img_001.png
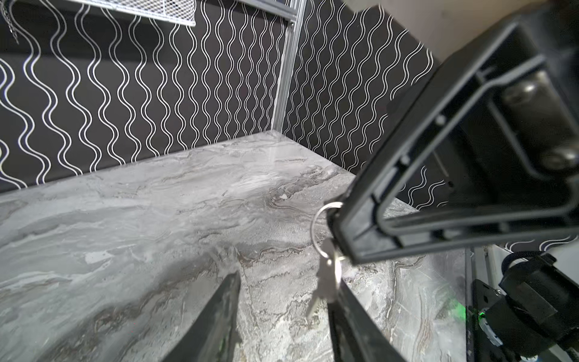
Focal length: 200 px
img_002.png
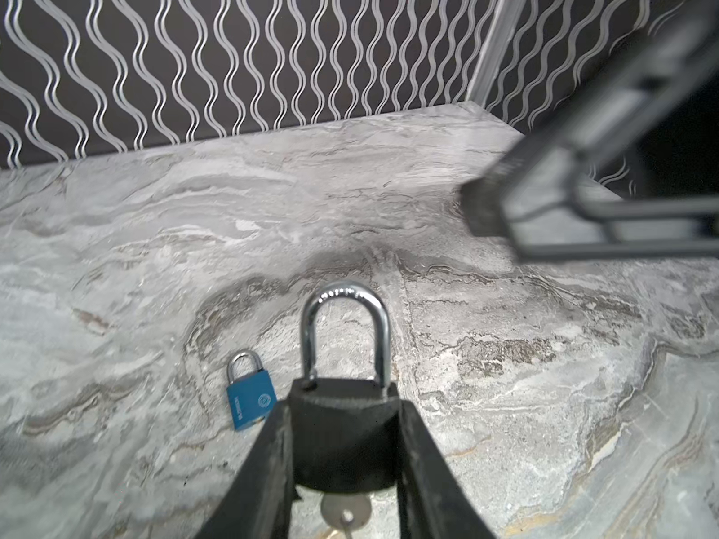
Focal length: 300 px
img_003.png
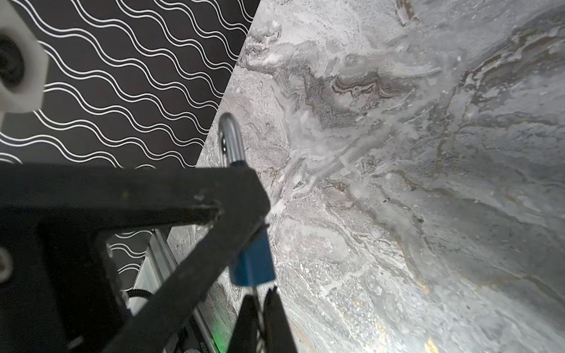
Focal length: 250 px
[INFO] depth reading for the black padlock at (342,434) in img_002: 8.7 centimeters
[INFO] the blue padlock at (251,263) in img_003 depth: 7.7 centimeters
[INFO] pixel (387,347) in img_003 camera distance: 19.2 centimeters
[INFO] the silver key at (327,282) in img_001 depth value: 7.8 centimeters
